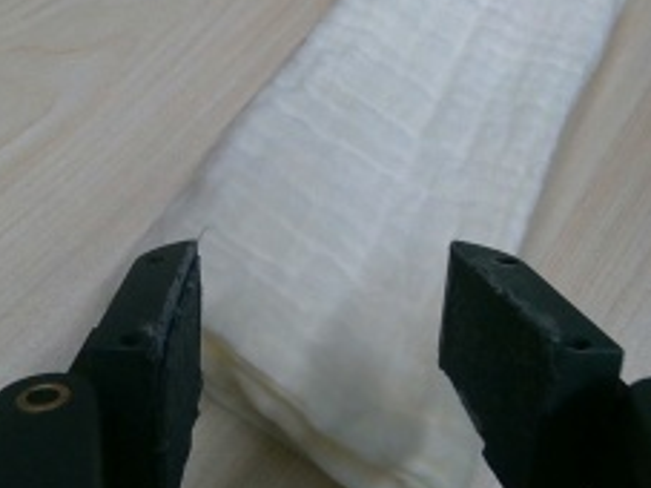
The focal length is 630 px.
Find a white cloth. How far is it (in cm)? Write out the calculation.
Location: (382, 159)
Opposite edges: (232, 126), (525, 219)
Span in pixels = sqrt((525 - 232)^2 + (219 - 126)^2) = 307 px
Physical span: about 8.1 cm
Depth = focal length * physical span / span in pixels = 630 * 8.1 / 307 = 16.6 cm
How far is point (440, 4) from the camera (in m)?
0.195
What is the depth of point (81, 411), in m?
0.066
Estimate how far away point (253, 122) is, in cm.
16.5
